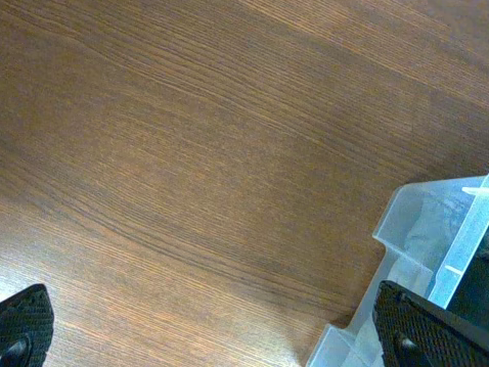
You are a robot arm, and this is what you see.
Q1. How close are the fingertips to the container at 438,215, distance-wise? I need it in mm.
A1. My estimate: 270 mm.

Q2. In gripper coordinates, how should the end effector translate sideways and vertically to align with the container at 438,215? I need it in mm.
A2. The gripper should go 192 mm to the right and 77 mm down.

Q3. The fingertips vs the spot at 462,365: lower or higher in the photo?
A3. The fingertips are higher in the photo.

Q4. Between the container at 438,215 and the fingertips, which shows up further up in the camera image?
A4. The container at 438,215 is further up in the camera image.

